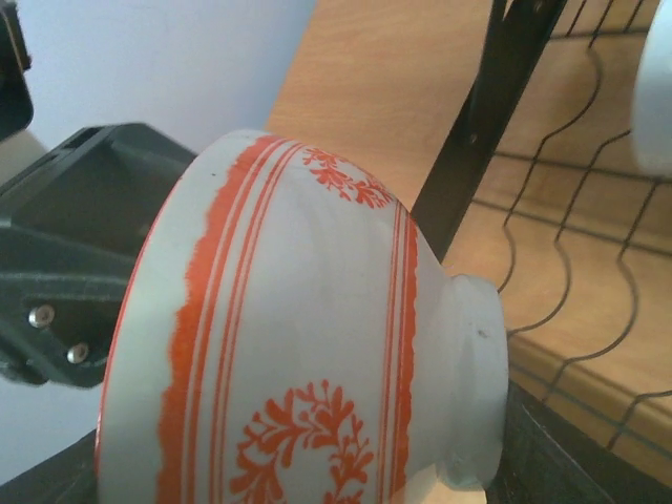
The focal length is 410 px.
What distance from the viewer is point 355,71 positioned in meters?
0.490

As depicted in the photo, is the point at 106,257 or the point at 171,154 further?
the point at 171,154

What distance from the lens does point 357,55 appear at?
496 millimetres

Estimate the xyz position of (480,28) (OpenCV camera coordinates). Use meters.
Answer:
(0.133, -0.199, 0.369)

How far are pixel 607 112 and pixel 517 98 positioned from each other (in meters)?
0.058

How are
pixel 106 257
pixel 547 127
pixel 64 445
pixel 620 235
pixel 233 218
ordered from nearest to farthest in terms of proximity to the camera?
pixel 233 218, pixel 106 257, pixel 620 235, pixel 547 127, pixel 64 445

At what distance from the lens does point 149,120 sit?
22.37 inches

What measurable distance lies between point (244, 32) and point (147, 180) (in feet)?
1.692

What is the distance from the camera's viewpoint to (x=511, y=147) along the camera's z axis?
314 millimetres

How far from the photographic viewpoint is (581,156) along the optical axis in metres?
0.276

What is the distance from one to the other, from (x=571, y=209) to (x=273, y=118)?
0.445 meters

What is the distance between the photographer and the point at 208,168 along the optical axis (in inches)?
2.67

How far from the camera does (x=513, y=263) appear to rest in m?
0.289

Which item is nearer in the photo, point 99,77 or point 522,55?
point 522,55

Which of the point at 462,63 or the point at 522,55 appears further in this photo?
the point at 462,63

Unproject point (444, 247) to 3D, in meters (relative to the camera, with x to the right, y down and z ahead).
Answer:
(0.084, -0.001, 0.311)

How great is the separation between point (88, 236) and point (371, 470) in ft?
0.475

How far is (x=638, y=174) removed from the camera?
0.248 meters

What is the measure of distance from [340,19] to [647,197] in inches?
17.61

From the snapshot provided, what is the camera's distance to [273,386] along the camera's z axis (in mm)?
56

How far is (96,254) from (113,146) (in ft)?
0.218

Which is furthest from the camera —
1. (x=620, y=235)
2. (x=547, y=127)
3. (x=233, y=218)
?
(x=547, y=127)

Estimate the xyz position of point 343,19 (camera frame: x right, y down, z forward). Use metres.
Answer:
(0.014, -0.304, 0.543)
